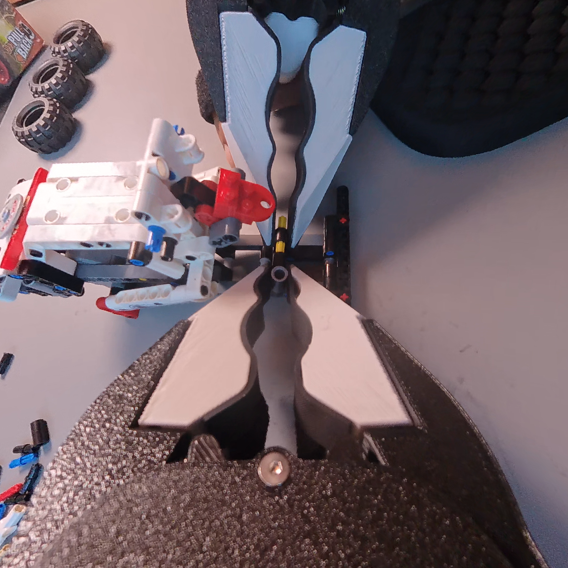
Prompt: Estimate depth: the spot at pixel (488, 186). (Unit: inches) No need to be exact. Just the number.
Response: 7

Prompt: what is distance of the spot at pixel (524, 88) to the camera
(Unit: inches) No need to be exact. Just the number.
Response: 6

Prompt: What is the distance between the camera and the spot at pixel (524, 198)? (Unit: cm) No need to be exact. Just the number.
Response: 16

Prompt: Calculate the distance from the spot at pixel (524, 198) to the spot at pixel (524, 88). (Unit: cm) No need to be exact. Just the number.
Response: 6

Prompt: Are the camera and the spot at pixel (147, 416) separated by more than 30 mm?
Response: Yes.

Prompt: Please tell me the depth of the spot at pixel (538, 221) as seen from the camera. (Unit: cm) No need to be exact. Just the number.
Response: 15

